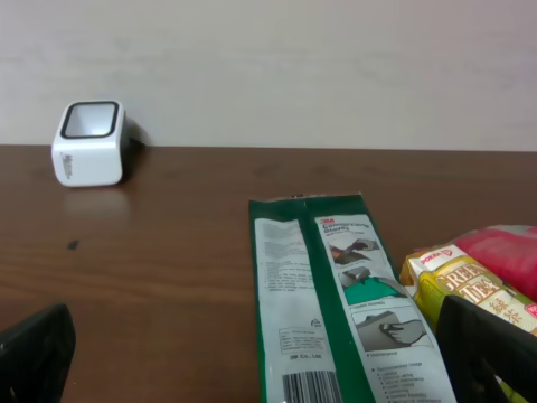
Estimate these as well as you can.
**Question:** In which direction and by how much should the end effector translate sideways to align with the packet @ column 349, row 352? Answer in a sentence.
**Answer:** Lining my fingers up with the packet @ column 349, row 352 takes a sideways move of 7.3 cm right.

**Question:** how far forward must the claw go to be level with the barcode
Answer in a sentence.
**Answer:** The axial distance from the jaws to the barcode is 9.5 cm.

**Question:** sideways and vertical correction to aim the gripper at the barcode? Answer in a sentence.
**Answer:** You point straight at the barcode after moving 4.1 cm right and 14.1 cm down.

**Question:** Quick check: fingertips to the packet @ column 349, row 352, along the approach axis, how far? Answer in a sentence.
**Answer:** Depth-wise, along the approach, the packet @ column 349, row 352 lies in front of the fingers by 12.1 cm.

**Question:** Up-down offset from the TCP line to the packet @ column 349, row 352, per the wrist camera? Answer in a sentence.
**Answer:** In the eye-in-hand camera, the up/down gap between the gripper's aim and the packet @ column 349, row 352 is 13.8 cm down.

